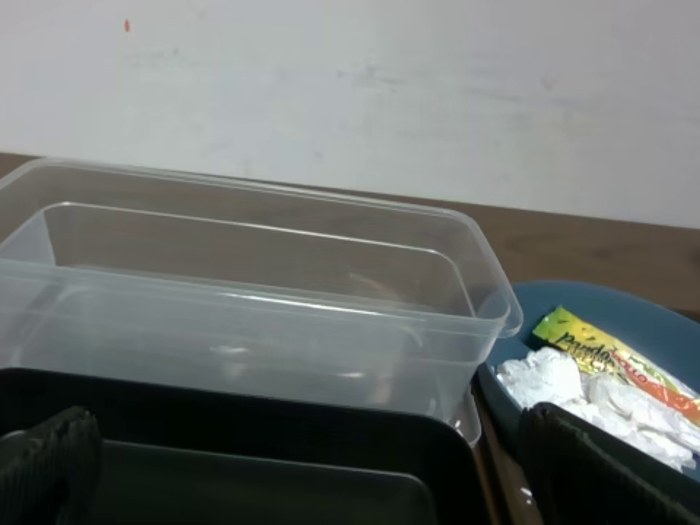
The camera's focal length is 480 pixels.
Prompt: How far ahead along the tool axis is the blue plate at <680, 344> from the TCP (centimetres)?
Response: 21.7 cm.

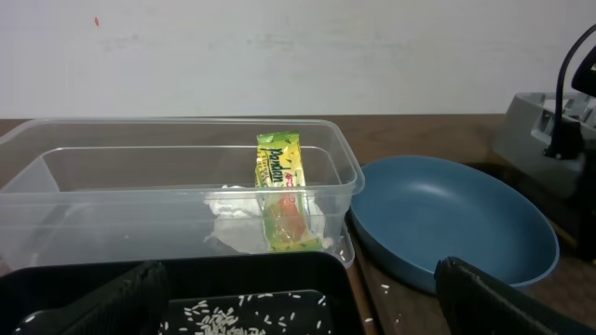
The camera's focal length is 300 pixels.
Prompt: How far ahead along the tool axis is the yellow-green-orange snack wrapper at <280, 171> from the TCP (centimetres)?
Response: 21.0 cm.

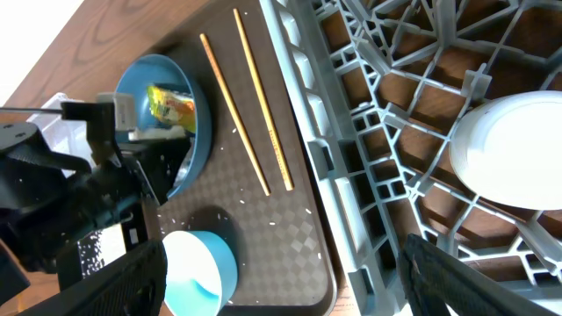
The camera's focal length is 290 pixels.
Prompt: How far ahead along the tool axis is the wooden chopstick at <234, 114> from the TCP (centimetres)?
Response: 27.8 cm.

